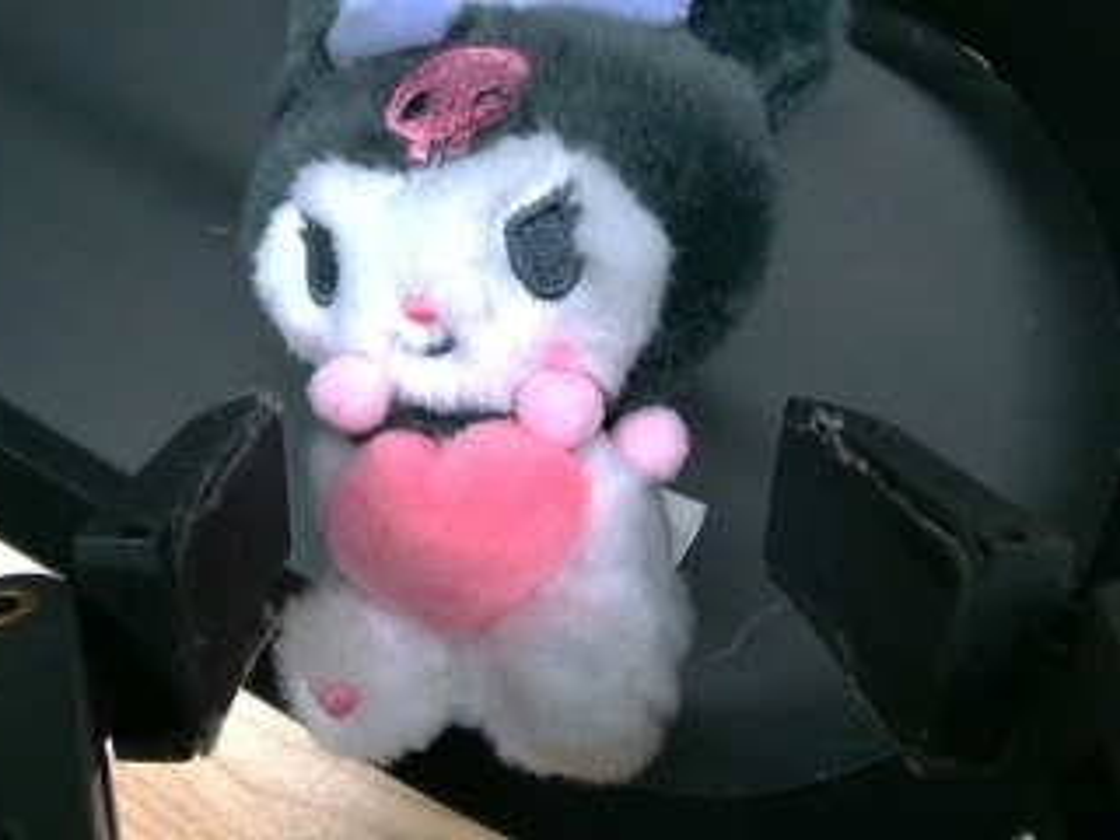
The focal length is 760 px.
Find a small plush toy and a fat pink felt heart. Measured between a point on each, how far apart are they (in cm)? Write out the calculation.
Small plush toy: at (509, 215), depth ~ 8.9 cm
Fat pink felt heart: at (456, 512), depth ~ 8.7 cm
Gap in the image plane ~ 3.5 cm
Depth gap = 8.9 - 8.7 = 0.2 cm
Total distance = sqrt(gap in the image plane**2 + depth gap**2) = sqrt(3.5**2 + 0.2**2) = 3.5 cm
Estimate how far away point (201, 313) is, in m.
0.142
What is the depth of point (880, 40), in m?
0.135
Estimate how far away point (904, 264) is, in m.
0.134
